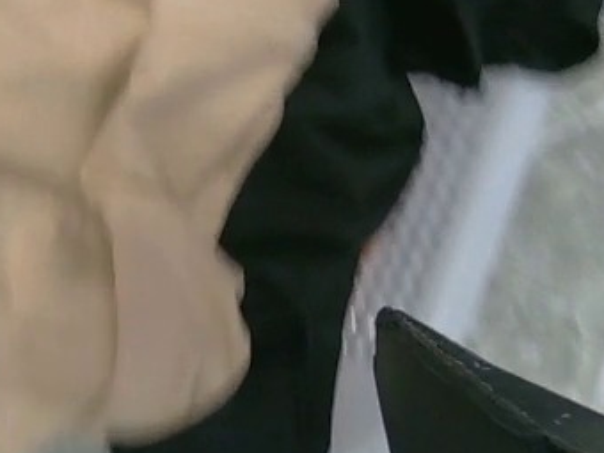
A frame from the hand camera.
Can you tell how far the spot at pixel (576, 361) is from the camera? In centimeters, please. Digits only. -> 40.3
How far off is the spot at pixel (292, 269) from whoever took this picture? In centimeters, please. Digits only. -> 26.2
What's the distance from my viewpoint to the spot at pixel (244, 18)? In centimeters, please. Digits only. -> 21.2
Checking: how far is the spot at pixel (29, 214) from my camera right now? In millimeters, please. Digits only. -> 210
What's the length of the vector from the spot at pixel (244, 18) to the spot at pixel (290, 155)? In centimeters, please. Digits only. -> 6.7
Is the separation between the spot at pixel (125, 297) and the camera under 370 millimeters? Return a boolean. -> true
